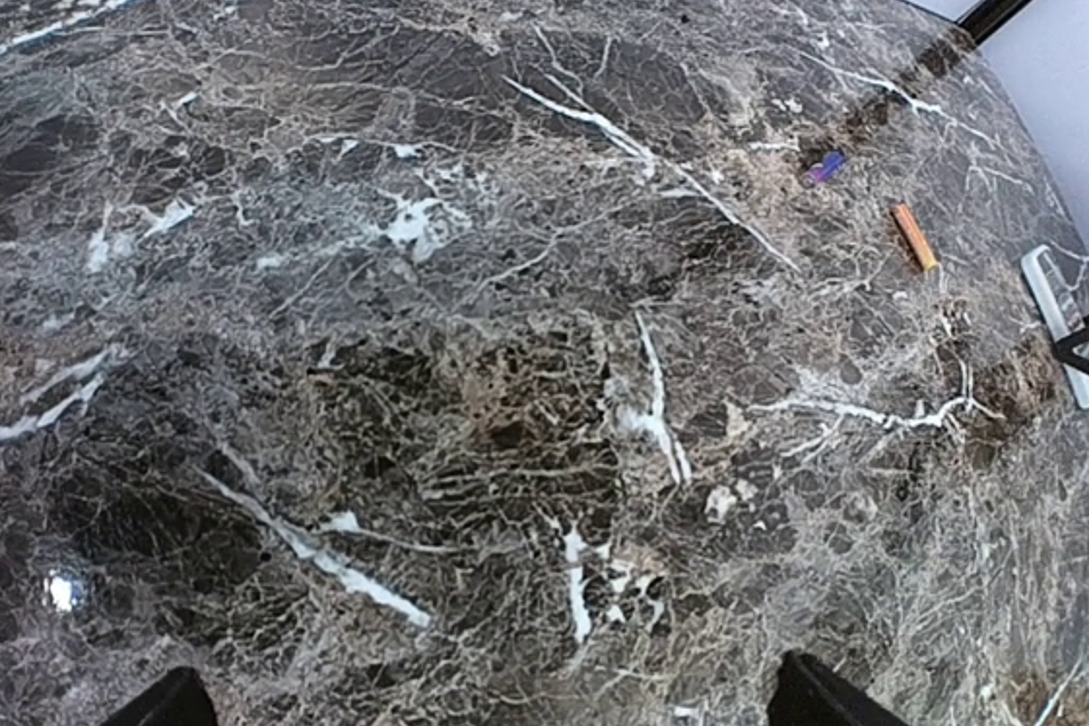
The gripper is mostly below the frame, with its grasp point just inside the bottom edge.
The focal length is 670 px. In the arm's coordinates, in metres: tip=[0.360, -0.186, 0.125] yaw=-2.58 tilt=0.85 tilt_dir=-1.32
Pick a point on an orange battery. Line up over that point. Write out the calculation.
Orange battery: at (905, 216)
Going straight down, the gripper lands at: (377, 657)
Offset right in the image: about 0.305 m
Offset up in the image: about 0.222 m
Image right, in the arm's axes = (cos(yaw), sin(yaw)) = (cos(-2.58), sin(-2.58)) = (-0.846, -0.533)
Image up, in the arm's axes = (-sin(yaw), cos(yaw)) = (0.533, -0.846)
Move = offset right * image right + offset up * image up = 0.305 * (-0.846, -0.533) + 0.222 * (0.533, -0.846) = (-0.140, -0.350) m
New position = tip + move = (0.360, -0.186) + (-0.140, -0.350) = (0.220, -0.536) m
Distance to move = sqrt((-0.140)^2 + (-0.350)^2) = 0.377 m
Lined up already (within 0.02 m)? 0.377 >= 0.02, so no
